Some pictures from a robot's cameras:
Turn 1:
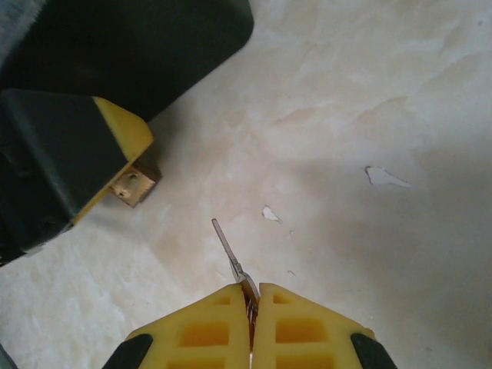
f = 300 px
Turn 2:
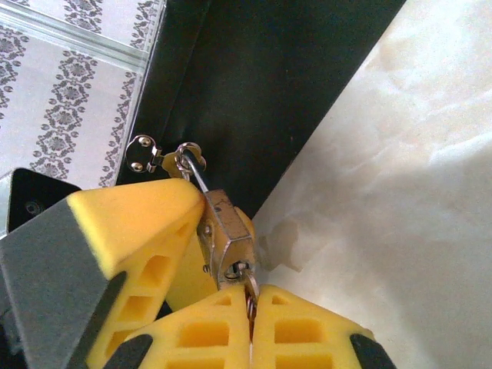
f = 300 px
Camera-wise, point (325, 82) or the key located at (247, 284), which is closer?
the key located at (247, 284)
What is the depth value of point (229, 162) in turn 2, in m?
0.159 m
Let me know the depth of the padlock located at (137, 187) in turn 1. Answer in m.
0.194 m
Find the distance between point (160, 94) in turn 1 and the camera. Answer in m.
0.182 m
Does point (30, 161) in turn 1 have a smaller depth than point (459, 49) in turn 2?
no
